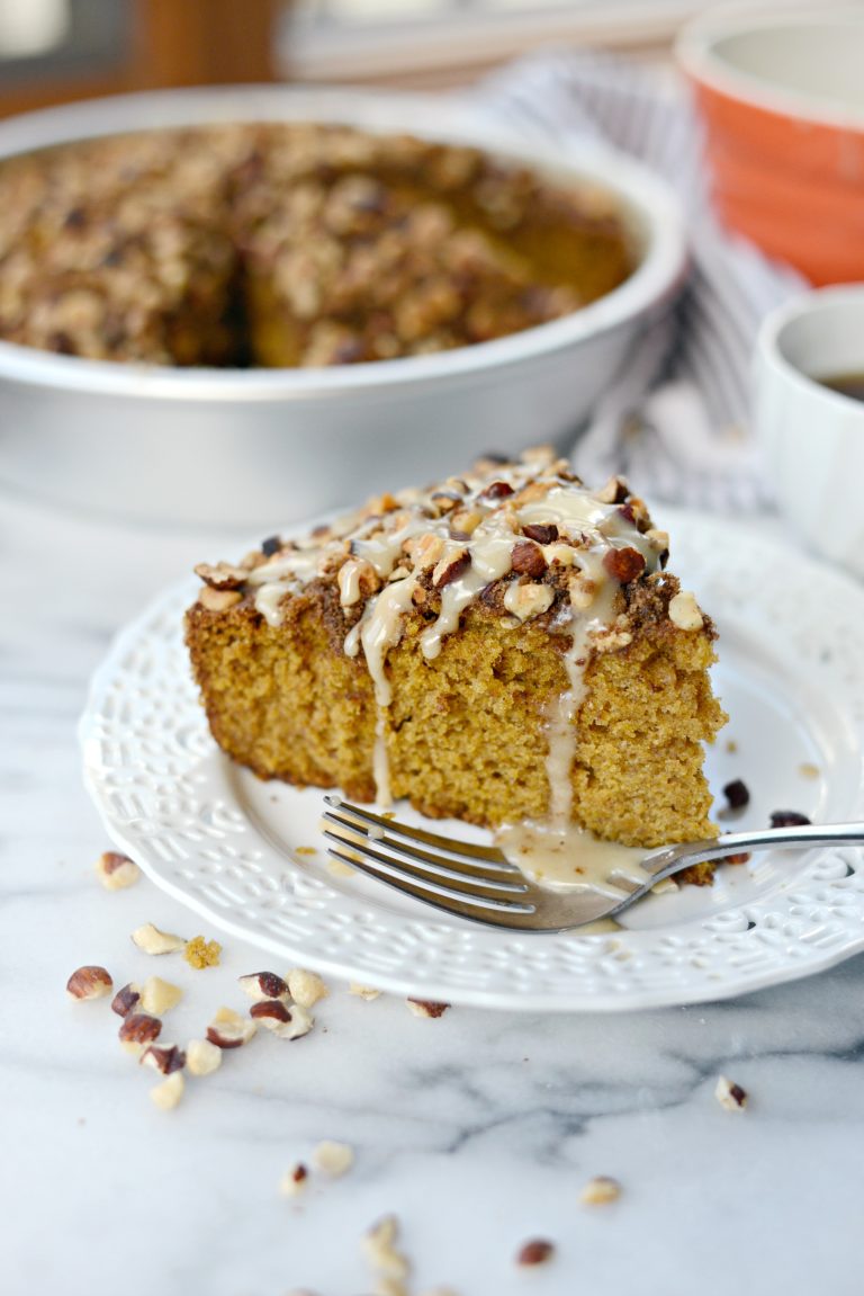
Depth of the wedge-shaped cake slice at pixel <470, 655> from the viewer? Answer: 39.7 cm
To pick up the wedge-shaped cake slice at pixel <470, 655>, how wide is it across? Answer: 7.4 cm
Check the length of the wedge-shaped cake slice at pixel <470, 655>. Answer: 10.9 cm
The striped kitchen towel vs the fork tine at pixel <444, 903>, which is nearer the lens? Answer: the fork tine
